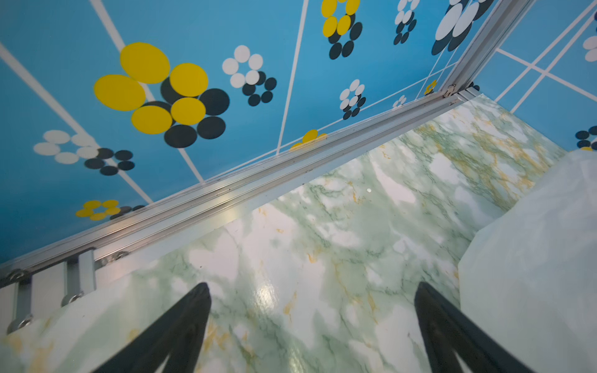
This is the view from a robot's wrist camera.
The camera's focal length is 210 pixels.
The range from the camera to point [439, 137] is 315 millimeters.
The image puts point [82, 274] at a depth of 177 millimeters.
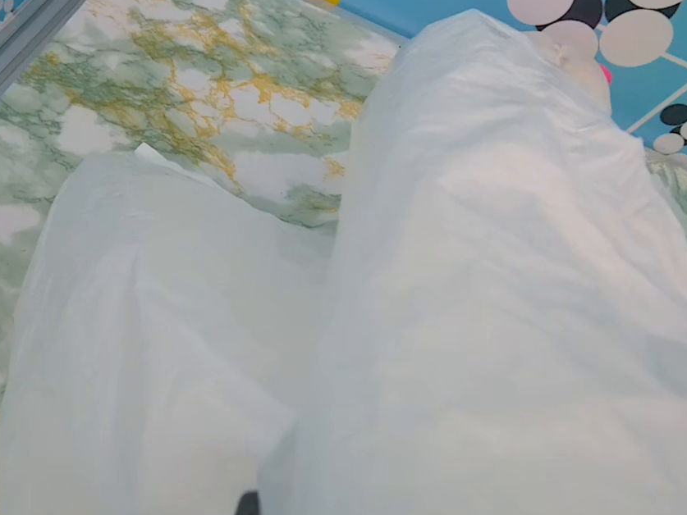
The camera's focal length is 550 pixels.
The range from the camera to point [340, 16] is 529 millimeters.
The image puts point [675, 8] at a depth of 499 millimeters.
